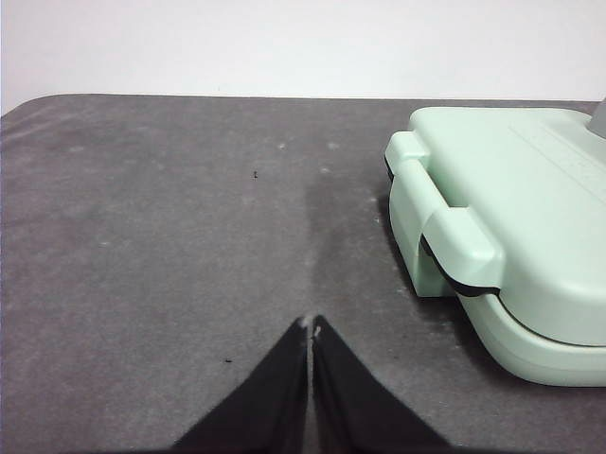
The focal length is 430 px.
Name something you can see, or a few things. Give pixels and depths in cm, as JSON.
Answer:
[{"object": "griddle cover", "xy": [512, 218], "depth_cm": 23.1}]

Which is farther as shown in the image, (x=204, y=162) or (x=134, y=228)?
(x=204, y=162)

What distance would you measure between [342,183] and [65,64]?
0.478m

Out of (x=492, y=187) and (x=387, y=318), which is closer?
(x=492, y=187)

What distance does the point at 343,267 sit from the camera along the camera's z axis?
329 millimetres

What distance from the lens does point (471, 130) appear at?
0.336 m

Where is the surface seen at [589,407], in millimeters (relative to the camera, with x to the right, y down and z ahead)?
(152, 98, 233)

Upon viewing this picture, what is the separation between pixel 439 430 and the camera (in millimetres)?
221

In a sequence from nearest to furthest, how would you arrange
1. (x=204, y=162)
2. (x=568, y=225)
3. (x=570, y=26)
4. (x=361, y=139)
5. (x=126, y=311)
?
(x=568, y=225) → (x=126, y=311) → (x=204, y=162) → (x=361, y=139) → (x=570, y=26)

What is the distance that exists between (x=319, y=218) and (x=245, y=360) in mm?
164

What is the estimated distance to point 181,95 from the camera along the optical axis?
680 mm

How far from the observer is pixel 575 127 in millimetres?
347

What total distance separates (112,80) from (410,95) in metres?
0.464

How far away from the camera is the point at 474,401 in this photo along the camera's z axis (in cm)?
23.5

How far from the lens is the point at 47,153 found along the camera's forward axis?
0.481 m

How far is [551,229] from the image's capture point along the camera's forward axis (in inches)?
8.74

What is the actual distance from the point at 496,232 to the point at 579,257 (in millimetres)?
39

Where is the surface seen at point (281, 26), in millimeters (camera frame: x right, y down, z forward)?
(-41, -294, 630)
